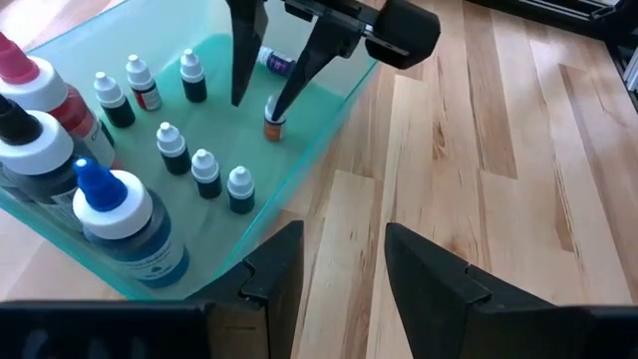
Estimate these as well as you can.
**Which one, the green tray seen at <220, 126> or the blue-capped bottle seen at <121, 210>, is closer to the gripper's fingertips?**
the blue-capped bottle

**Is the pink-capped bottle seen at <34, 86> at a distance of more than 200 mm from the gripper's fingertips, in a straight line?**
no

